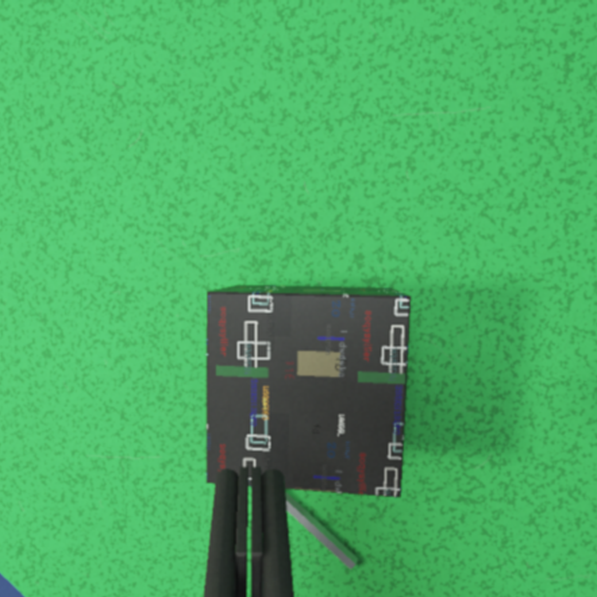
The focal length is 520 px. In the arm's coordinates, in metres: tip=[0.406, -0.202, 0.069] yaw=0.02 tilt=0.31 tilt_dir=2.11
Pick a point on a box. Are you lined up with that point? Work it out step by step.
Box: at (308, 385)
Spot straight below the gripper: (279, 408)
Error right in the picture ~ 0.010 m
Error up in the picture ~ 0.009 m
Picture right, in the arm's axes = (cos(yaw), sin(yaw)) = (cos(0.02), sin(0.02)) = (1.000, 0.020)
Picture up, in the arm's axes = (-sin(yaw), cos(yaw)) = (-0.020, 1.000)
Move = error right * picture right + error up * picture up = 0.010 * (1.000, 0.020) + 0.009 * (-0.020, 1.000) = (0.010, 0.009) m
Target = tip + move = (0.406, -0.202) + (0.010, 0.009) = (0.416, -0.193) m
Length of the move = sqrt(0.010**2 + 0.009**2) = 0.013 m
Lined up (within 0.02 m)? 0.013 < 0.02, so yes
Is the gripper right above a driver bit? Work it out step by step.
Driver bit: at (320, 532)
Spot straight below the gripper: (279, 408)
Error right in the picture ~ 0.015 m
Error up in the picture ~ -0.079 m
Picture right, in the arm's axes = (cos(yaw), sin(yaw)) = (cos(0.02), sin(0.02)) = (1.000, 0.020)
Picture up, in the arm's axes = (-sin(yaw), cos(yaw)) = (-0.020, 1.000)
Move = error right * picture right + error up * picture up = 0.015 * (1.000, 0.020) + (-0.079) * (-0.020, 1.000) = (0.017, -0.079) m
Target = tip + move = (0.406, -0.202) + (0.017, -0.079) = (0.423, -0.281) m
Length of the move = sqrt(0.017**2 + (-0.079)**2) = 0.081 m
Lined up (within 0.02 m)? 0.081 >= 0.02, so no
